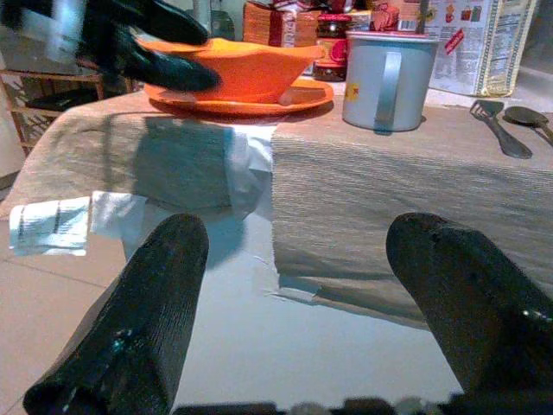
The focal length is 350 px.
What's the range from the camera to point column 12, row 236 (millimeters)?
352 millimetres
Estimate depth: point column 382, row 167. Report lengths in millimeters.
284 millimetres
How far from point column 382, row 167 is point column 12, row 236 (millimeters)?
363 millimetres
